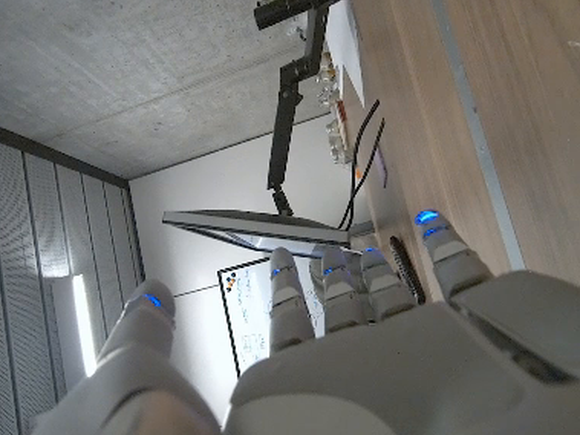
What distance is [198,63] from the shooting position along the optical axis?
5.205 feet

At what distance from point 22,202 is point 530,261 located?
198.4cm

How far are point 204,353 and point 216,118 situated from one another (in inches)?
56.83

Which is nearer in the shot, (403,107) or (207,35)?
(403,107)

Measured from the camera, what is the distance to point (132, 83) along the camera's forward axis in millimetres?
1580

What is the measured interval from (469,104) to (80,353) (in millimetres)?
1900

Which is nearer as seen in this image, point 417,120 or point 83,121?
point 417,120

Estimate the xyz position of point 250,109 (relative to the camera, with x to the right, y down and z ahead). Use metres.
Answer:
(-0.244, -0.589, 2.079)

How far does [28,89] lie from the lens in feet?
4.652

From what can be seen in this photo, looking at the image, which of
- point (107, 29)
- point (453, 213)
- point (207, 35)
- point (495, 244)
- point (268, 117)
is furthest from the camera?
point (268, 117)

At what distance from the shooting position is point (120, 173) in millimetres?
2381

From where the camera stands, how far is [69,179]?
1.930 m

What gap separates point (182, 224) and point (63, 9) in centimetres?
98.5

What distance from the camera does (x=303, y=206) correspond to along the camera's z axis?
92.67 inches

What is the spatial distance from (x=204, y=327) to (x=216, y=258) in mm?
454

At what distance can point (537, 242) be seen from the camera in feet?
0.697

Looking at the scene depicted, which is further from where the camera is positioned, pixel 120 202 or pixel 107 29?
pixel 120 202

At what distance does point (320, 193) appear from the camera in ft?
7.722

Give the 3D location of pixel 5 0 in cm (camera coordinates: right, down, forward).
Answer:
(-88.9, -61.7, 106.7)

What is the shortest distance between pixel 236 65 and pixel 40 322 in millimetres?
1458

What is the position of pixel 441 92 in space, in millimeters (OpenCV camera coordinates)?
(131, -98, 309)

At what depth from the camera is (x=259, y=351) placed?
204.9 cm

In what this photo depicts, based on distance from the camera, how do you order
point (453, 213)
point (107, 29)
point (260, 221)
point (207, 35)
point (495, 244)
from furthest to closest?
1. point (207, 35)
2. point (107, 29)
3. point (260, 221)
4. point (453, 213)
5. point (495, 244)
